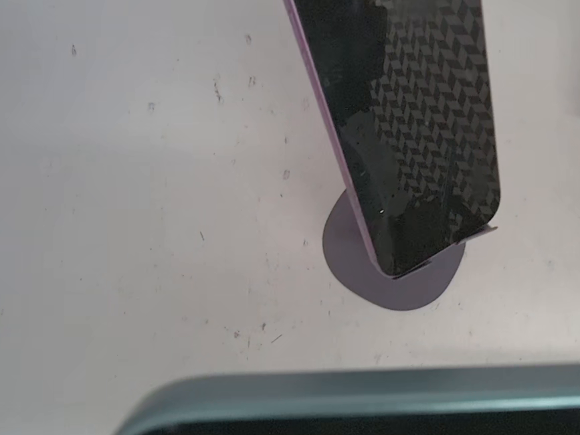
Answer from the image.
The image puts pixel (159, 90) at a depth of 336 millimeters.
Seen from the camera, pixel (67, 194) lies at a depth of 310 millimeters.
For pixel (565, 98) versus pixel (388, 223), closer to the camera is pixel (388, 223).
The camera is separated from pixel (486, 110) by 189 millimeters.
